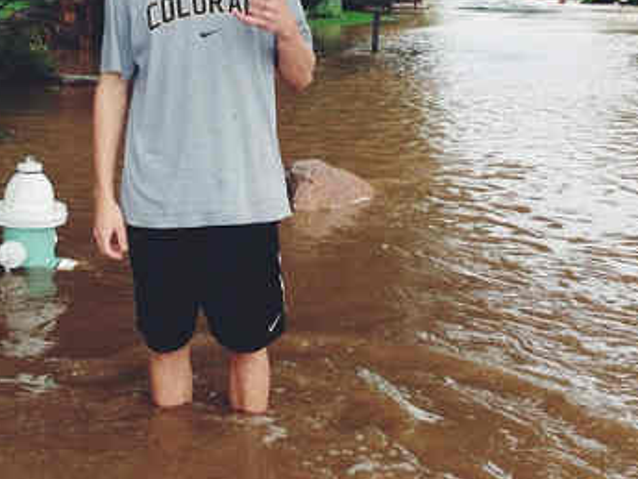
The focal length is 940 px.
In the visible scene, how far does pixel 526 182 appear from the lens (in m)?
7.40

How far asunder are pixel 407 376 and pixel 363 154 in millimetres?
4977

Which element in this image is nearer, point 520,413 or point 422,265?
point 520,413

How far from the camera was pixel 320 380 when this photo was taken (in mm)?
3689

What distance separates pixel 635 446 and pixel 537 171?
15.9 ft

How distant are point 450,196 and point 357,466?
411cm

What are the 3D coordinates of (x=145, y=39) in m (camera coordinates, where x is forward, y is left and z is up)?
(2.75, 0.51, 0.59)

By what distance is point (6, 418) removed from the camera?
10.9ft

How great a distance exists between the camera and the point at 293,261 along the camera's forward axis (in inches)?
210

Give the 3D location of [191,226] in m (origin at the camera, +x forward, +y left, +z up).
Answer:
(2.76, 0.37, 0.04)

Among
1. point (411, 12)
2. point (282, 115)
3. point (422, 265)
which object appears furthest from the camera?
point (411, 12)

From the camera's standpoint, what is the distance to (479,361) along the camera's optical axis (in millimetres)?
3937

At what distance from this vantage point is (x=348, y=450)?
10.2 feet

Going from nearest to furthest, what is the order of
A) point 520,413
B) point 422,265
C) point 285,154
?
point 520,413 < point 422,265 < point 285,154

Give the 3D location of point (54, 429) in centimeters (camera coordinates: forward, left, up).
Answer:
(324, 89, -64)

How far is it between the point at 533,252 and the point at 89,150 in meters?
4.47

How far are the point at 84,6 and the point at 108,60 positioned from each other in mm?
11722

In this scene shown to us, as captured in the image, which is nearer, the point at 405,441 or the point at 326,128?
the point at 405,441

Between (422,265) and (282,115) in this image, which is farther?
(282,115)

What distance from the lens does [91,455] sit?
9.99ft

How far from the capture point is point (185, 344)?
10.2 ft

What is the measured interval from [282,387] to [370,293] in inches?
51.0

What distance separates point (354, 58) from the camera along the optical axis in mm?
18125
